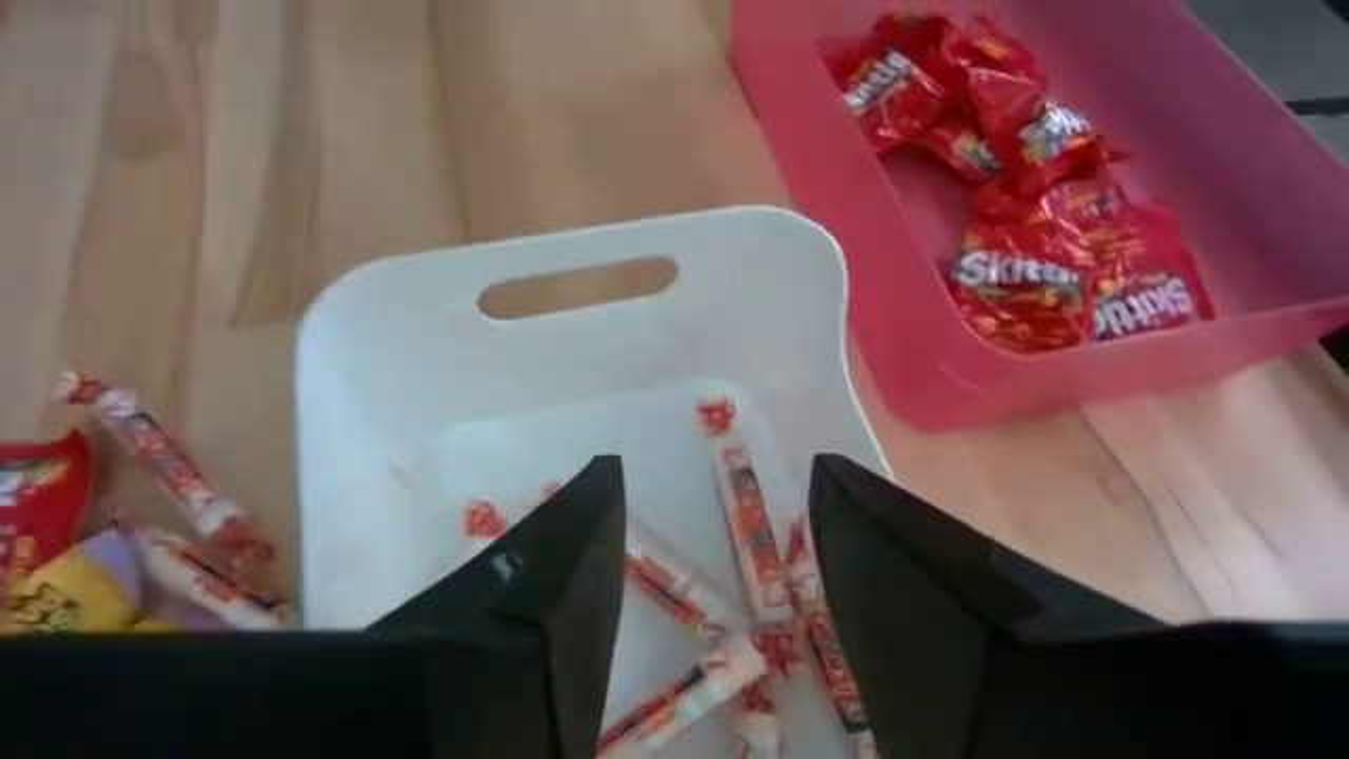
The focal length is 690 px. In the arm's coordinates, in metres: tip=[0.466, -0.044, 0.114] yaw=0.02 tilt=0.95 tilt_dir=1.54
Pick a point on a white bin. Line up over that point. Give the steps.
White bin: at (401, 317)
Going straight down, the gripper lands at: (679, 645)
Gap right in the image ~ -0.079 m
Gap up in the image ~ 0.067 m
Image right, in the arm's axes = (cos(yaw), sin(yaw)) = (cos(0.02), sin(0.02)) = (1.000, 0.020)
Image up, in the arm's axes = (-sin(yaw), cos(yaw)) = (-0.020, 1.000)
Move = gap right * image right + gap up * image up = -0.079 * (1.000, 0.020) + 0.067 * (-0.020, 1.000) = (-0.080, 0.065) m
New position = tip + move = (0.466, -0.044) + (-0.080, 0.065) = (0.386, 0.021) m
Length of the move = sqrt((-0.080)**2 + 0.065**2) = 0.103 m
Already lined up (within 0.02 m)? 0.103 >= 0.02, so no
